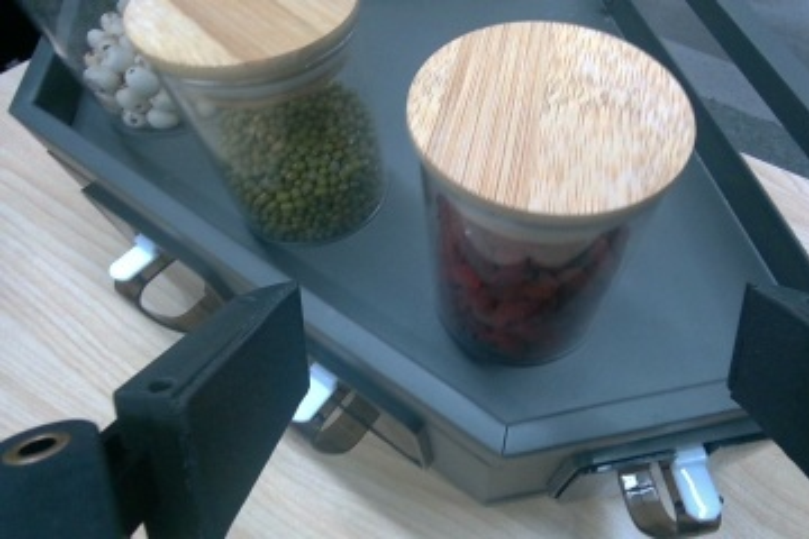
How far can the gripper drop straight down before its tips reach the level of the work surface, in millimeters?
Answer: The tips are 161 mm up.
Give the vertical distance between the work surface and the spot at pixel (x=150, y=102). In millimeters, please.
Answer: It's 131 mm up.
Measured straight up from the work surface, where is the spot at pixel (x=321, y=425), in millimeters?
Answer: Its height is 85 mm.
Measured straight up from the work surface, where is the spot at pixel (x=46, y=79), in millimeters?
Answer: It's 131 mm up.
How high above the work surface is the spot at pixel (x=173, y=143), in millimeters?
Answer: It's 111 mm up.
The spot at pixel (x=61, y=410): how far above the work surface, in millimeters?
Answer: It's 0 mm up.
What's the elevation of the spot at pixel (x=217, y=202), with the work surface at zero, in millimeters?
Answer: It's 109 mm up.
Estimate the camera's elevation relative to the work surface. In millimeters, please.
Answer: The camera is at 258 mm.
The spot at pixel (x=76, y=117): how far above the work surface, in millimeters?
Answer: It's 117 mm up.
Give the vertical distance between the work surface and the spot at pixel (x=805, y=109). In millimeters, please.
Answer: It's 153 mm up.
